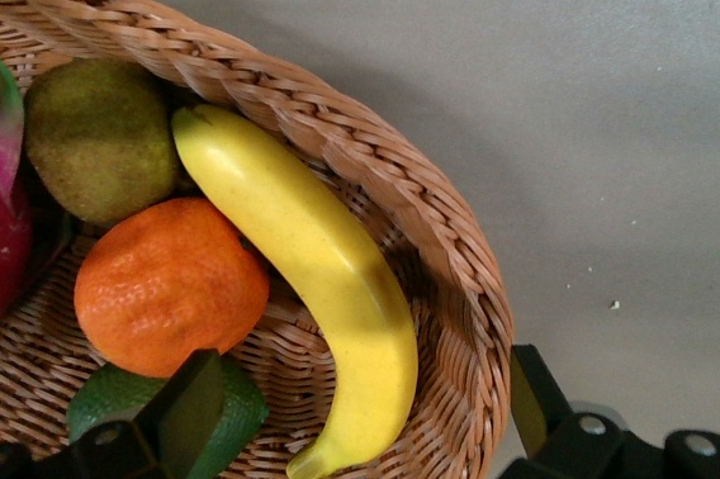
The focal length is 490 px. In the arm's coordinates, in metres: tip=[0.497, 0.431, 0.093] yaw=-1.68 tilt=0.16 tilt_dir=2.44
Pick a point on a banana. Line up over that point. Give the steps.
Banana: pixel (313, 270)
Going straight down, the gripper lands at: (379, 301)
Gap right in the image ≈ -0.026 m
Gap up in the image ≈ 0.013 m
Image right, in the arm's axes = (cos(yaw), sin(yaw)) = (cos(-1.68), sin(-1.68)) = (-0.109, -0.994)
Image up, in the arm's axes = (-sin(yaw), cos(yaw)) = (0.994, -0.109)
Move = gap right * image right + gap up * image up = -0.026 * (-0.109, -0.994) + 0.013 * (0.994, -0.109) = (0.016, 0.024) m
New position = tip + move = (0.497, 0.431) + (0.016, 0.024) = (0.513, 0.455) m
Length of the move = sqrt(0.016^2 + 0.024^2) = 0.029 m
Lined up before moving (within 0.02 m)? 0.029 >= 0.02, so no
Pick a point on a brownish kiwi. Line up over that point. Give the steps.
Brownish kiwi: pixel (102, 137)
Going straight down, the gripper lands at: (379, 301)
Gap right in the image ≈ -0.105 m
Gap up in the image ≈ 0.069 m
Image right, in the arm's axes = (cos(yaw), sin(yaw)) = (cos(-1.68), sin(-1.68)) = (-0.109, -0.994)
Image up, in the arm's axes = (-sin(yaw), cos(yaw)) = (0.994, -0.109)
Move = gap right * image right + gap up * image up = -0.105 * (-0.109, -0.994) + 0.069 * (0.994, -0.109) = (0.080, 0.097) m
New position = tip + move = (0.497, 0.431) + (0.080, 0.097) = (0.577, 0.528) m
Length of the move = sqrt(0.080^2 + 0.097^2) = 0.126 m
Lined up before moving (within 0.02 m)? 0.126 >= 0.02, so no
